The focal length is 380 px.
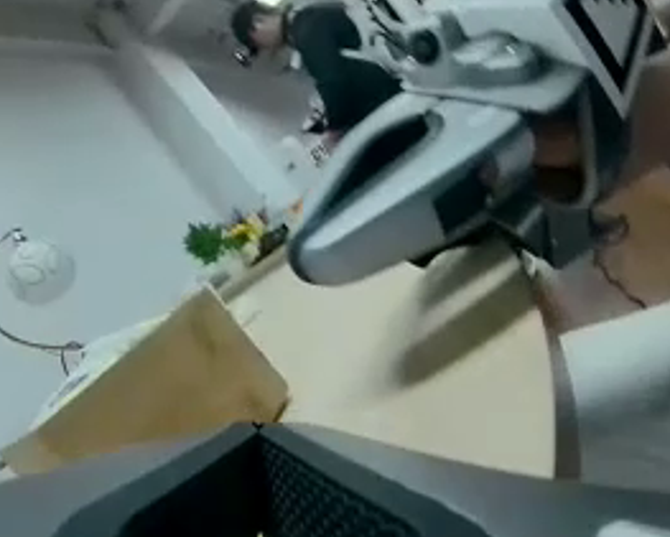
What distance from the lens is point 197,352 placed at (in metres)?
0.18

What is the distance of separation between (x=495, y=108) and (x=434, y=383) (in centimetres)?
10.7

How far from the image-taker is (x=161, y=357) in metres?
0.17

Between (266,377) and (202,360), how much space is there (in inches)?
1.58

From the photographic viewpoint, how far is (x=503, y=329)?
0.16 meters

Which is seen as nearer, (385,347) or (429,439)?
(429,439)

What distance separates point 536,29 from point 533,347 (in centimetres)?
11.3

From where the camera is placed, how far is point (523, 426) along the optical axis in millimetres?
112

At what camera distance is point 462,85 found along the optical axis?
0.15 m

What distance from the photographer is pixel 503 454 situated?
108 millimetres

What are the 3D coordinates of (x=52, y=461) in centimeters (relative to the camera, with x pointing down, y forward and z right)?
(9.3, 13.5, -12.4)

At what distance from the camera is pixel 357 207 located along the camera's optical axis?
0.14 metres

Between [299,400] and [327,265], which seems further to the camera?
[299,400]

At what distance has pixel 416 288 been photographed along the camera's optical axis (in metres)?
0.24

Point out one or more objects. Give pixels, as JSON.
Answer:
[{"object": "lamp", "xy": [31, 273]}]

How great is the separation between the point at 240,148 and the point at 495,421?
2.37 metres

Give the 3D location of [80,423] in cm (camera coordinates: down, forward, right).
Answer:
(7.3, 14.2, -11.1)
